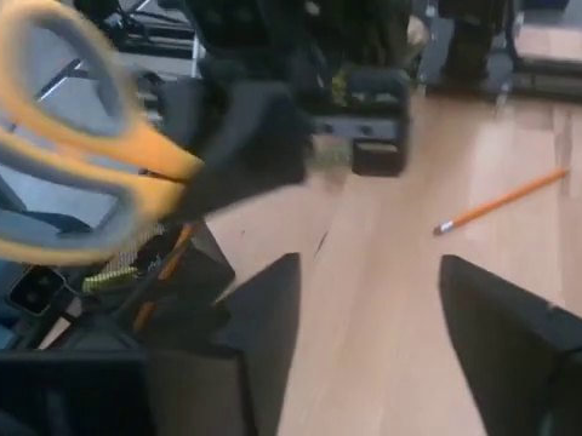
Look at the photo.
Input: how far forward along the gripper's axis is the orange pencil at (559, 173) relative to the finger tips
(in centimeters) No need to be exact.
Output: about 34 centimeters
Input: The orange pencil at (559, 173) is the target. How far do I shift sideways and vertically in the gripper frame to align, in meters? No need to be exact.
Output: right 0.25 meters; down 0.06 meters
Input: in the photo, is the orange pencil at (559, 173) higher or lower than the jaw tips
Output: higher
